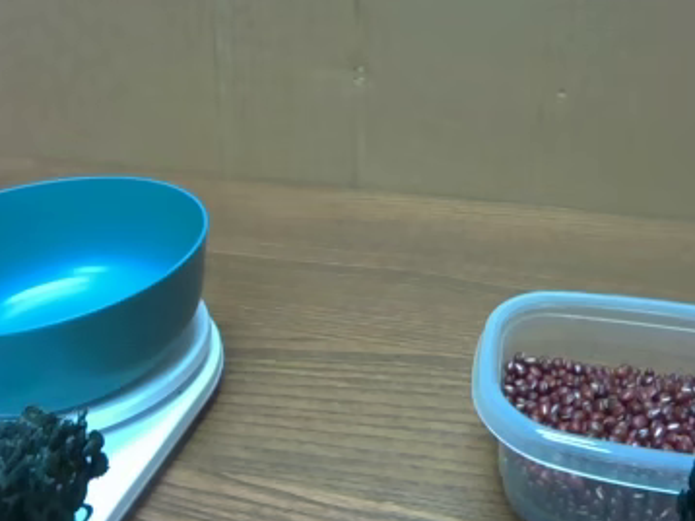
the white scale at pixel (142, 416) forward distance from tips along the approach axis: 7 in
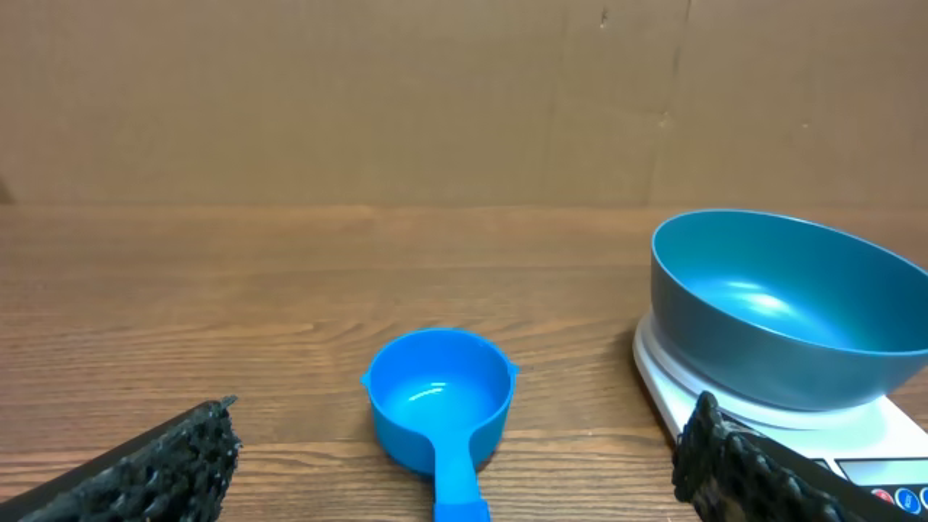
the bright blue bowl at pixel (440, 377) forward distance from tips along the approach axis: 7 in
